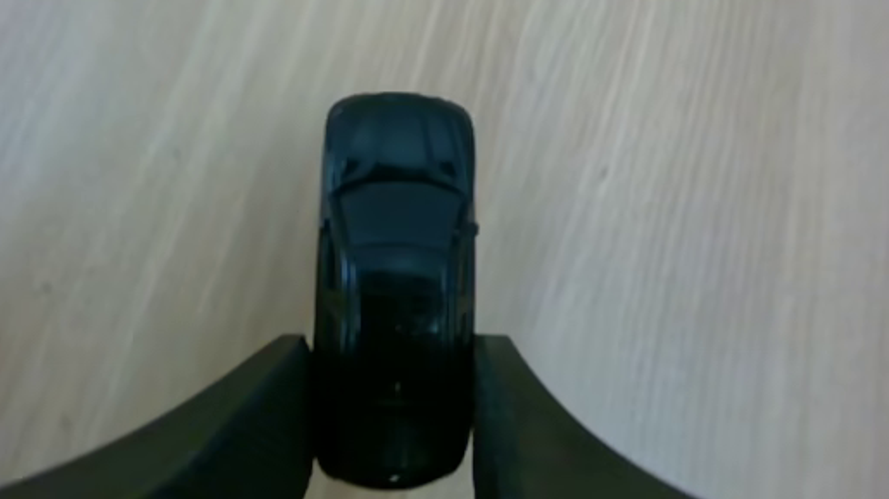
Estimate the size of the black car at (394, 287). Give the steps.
Physical size ≈ 6.7 cm
Endpoints: (391, 488), (398, 94)
Size in pixels = √((398 - 391)² + (488 - 94)²) = 394 px
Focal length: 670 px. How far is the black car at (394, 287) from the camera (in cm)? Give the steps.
Distance from the camera = focal length × physical size / size in pixels = 670 × 6.7 / 394 = 11.4 cm
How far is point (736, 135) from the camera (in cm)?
18.3
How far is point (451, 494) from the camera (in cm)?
14.8
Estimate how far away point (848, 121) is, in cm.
19.1
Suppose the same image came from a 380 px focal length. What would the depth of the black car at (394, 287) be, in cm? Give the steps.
Distance from the camera = focal length × physical size / size in pixels = 380 × 6.7 / 394 = 6.5 cm
